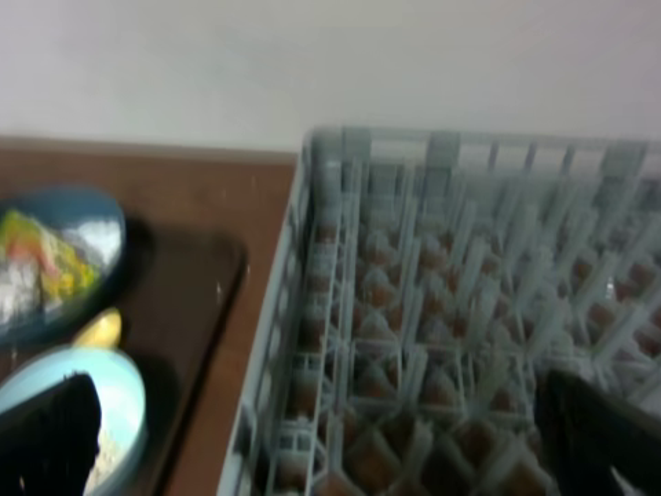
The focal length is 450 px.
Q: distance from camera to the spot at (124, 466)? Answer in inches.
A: 12.0
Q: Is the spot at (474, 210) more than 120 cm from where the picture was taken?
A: No
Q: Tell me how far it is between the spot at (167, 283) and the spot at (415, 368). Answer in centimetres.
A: 27.4
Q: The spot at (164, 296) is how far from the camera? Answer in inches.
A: 17.5
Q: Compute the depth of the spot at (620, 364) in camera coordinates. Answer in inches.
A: 15.1
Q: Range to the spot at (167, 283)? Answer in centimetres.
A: 45.7
